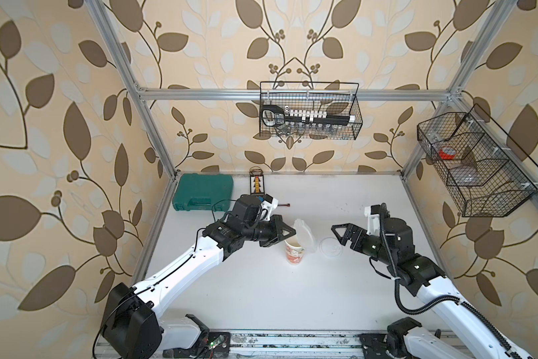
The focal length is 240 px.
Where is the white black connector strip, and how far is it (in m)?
(297, 114), 0.831 m
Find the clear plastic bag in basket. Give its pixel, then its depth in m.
(463, 174), 0.806 m
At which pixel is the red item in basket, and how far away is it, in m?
(444, 155), 0.832 m
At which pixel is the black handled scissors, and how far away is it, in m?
(275, 109), 0.817 m
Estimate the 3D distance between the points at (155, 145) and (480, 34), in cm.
128.7
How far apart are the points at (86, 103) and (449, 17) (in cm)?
113.6
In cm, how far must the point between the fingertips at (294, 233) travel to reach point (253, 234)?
15.8
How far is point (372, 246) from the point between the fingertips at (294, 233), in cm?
22.2
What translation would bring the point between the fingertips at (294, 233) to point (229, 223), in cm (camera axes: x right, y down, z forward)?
-17.7, -4.4, -13.3
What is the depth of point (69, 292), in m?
0.658
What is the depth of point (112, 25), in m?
0.787
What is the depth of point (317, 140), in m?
1.140
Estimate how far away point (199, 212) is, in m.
1.084
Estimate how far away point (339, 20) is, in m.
0.770
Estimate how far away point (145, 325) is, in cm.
39.5
